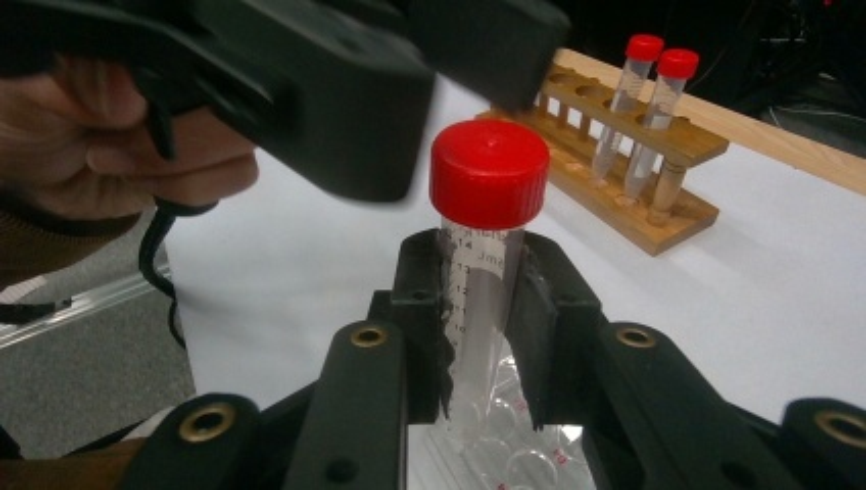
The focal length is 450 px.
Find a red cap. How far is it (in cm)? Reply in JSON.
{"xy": [491, 156], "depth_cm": 6.3}
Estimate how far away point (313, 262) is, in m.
0.348
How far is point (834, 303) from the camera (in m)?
0.284
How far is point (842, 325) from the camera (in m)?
0.271
